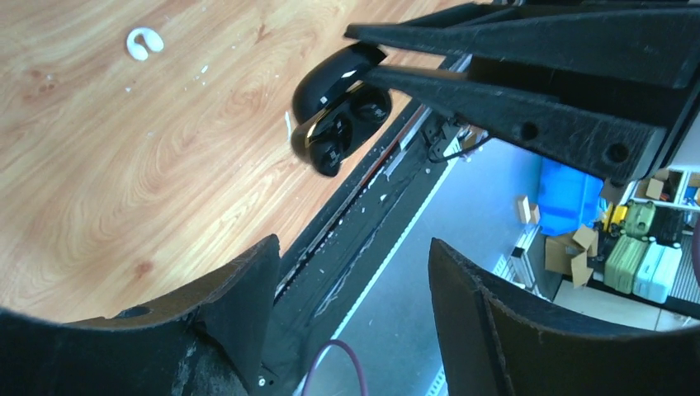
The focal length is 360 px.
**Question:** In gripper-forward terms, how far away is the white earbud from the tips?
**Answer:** 215 mm

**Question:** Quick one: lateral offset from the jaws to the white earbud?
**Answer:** Left 173 mm

